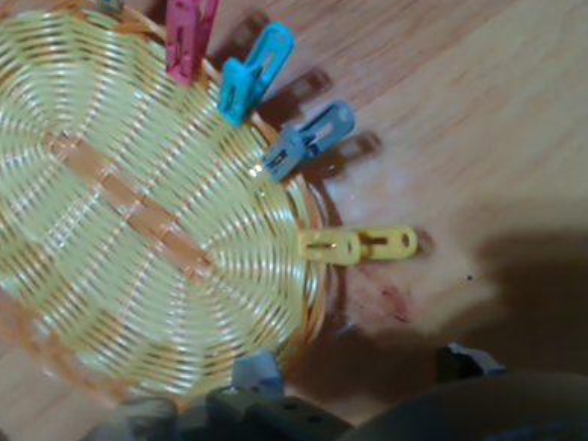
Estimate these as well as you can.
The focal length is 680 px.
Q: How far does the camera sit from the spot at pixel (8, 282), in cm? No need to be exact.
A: Approx. 31 centimeters
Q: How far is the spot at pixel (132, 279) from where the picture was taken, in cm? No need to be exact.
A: Approx. 32 centimeters
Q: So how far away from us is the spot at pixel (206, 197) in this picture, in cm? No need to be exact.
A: Approx. 31 centimeters
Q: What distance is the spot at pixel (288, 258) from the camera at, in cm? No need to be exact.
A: Approx. 30 centimeters
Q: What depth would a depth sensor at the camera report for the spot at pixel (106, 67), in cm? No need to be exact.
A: Approx. 31 centimeters
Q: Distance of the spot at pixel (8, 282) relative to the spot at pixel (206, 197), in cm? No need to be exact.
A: Approx. 10 centimeters
